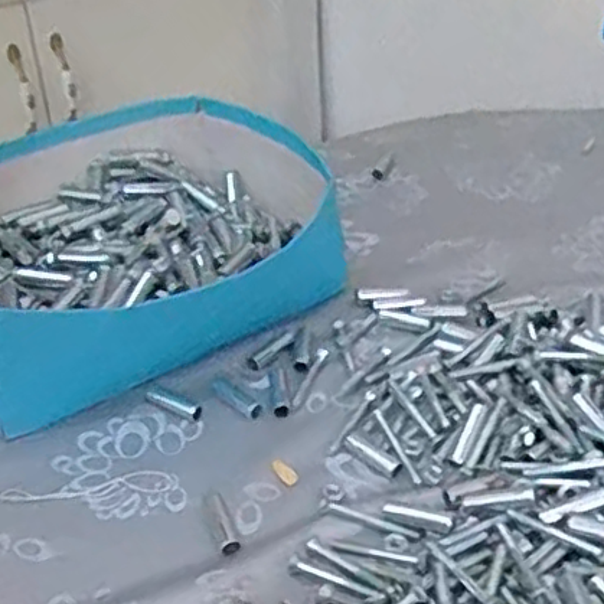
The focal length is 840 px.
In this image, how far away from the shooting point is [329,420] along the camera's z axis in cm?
53.2

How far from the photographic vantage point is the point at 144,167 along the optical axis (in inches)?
28.20

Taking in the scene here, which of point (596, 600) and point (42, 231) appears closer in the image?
point (596, 600)

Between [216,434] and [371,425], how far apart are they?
96mm

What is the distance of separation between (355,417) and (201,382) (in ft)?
0.369

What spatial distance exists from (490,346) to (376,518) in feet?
0.527

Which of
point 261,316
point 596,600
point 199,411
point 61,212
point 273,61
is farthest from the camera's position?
point 273,61

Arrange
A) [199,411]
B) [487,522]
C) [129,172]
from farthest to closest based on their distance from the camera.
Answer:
[129,172], [199,411], [487,522]

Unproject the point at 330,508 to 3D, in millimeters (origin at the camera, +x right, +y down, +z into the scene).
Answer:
(16, 117, 467)

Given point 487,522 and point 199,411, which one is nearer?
point 487,522

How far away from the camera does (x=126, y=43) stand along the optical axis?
1271 mm

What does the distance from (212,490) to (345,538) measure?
8.4cm

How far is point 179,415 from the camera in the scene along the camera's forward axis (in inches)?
21.09

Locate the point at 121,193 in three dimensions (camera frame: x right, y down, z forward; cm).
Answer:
(-14.4, -8.4, 68.8)

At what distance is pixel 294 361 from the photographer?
576 millimetres

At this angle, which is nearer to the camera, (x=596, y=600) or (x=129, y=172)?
(x=596, y=600)

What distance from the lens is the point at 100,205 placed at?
2.144 ft

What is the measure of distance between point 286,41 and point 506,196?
0.698 m

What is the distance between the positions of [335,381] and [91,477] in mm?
171

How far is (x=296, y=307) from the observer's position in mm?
610

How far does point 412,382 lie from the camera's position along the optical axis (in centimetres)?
54.9

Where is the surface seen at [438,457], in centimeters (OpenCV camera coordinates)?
(8.2, 9.4, 49.9)

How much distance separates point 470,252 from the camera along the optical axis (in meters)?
0.699
